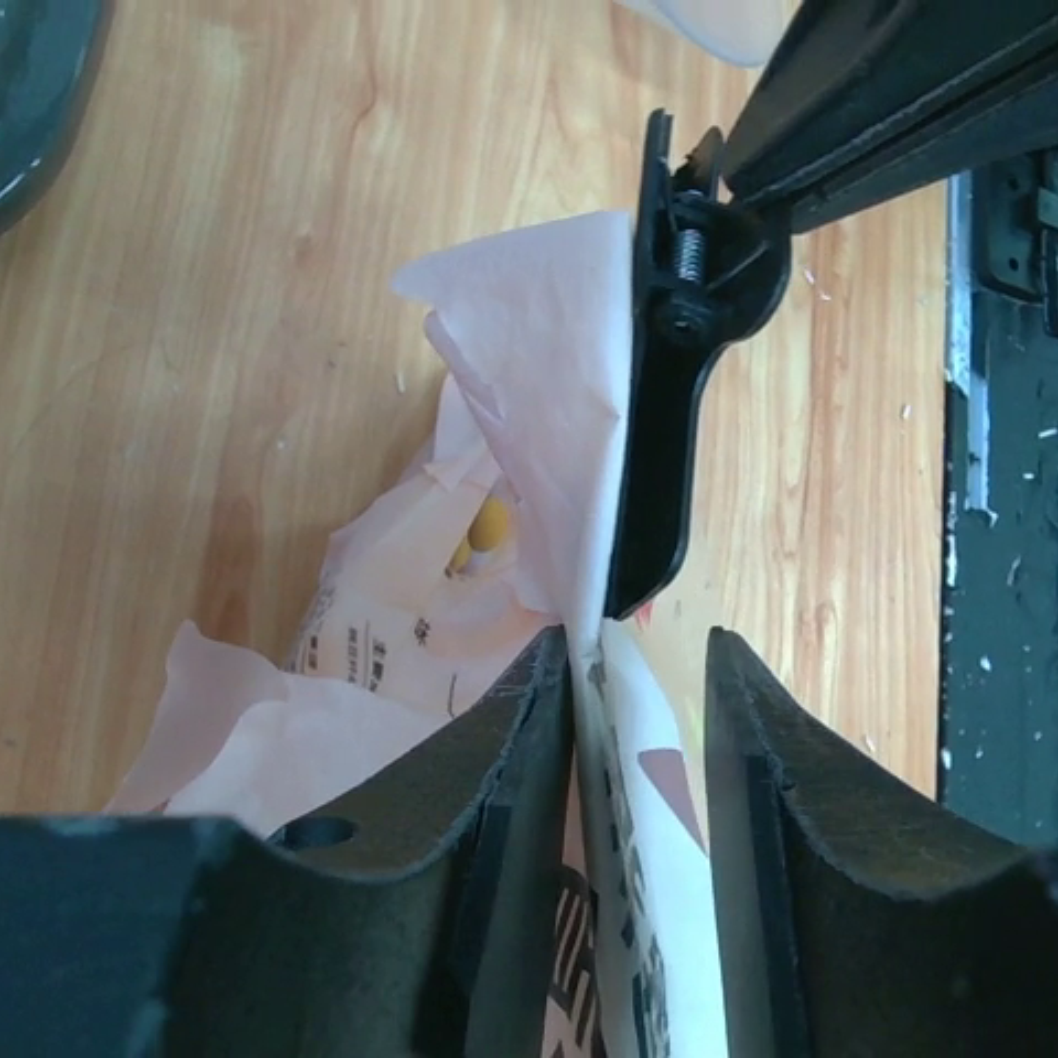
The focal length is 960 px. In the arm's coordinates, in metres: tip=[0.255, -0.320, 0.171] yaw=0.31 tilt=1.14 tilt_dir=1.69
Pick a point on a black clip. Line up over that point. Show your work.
Black clip: at (710, 265)
Spot straight below the gripper: (439, 692)
Gap right in the picture ≈ 0.002 m
Gap up in the picture ≈ 0.056 m
Picture right, in the arm's axes = (cos(yaw), sin(yaw)) = (cos(0.31), sin(0.31)) = (0.952, 0.305)
Picture up, in the arm's axes = (-sin(yaw), cos(yaw)) = (-0.305, 0.952)
Move = gap right × picture right + gap up × picture up = 0.002 × (0.952, 0.305) + 0.056 × (-0.305, 0.952) = (-0.015, 0.054) m
Target = tip + move = (0.255, -0.320) + (-0.015, 0.054) = (0.240, -0.266) m
Length of the move = √((-0.015)² + 0.054²) = 0.056 m
Lined up already (within 0.02 m)? 0.056 ≥ 0.02, so no
